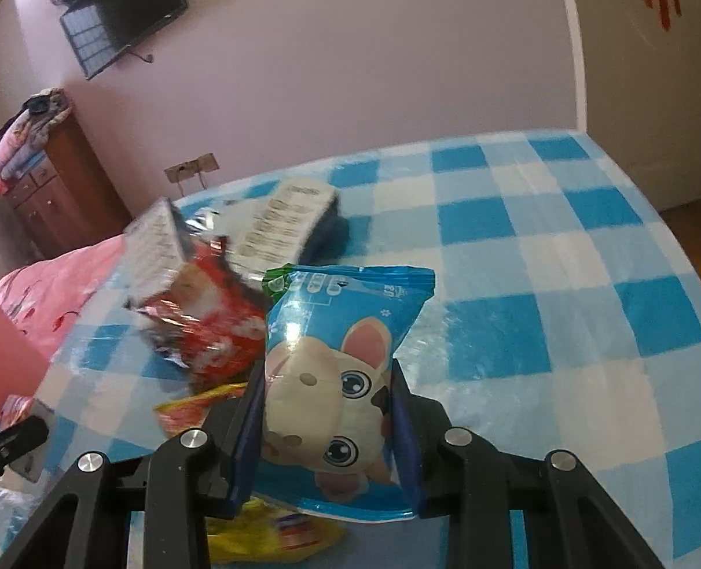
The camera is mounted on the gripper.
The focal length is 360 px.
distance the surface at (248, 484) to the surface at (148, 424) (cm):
18.7
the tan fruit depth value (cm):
Not in this picture
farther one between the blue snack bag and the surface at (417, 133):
surface at (417, 133)
